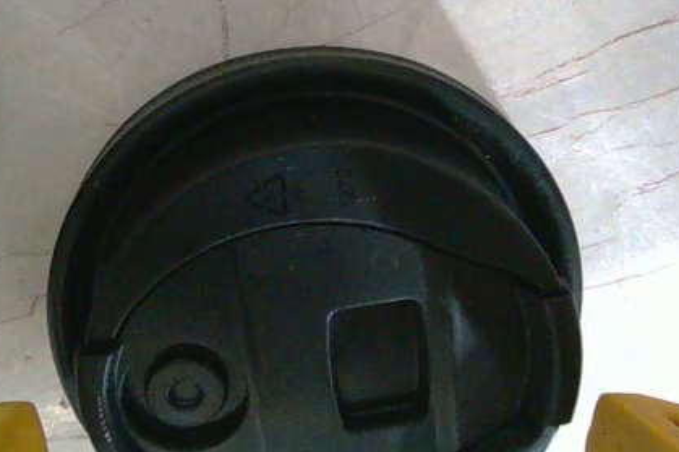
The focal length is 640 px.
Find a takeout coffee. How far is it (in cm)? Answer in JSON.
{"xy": [313, 323], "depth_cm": 9.0}
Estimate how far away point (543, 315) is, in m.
0.089
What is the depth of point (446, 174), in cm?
8.4
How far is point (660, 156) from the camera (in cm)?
10.7
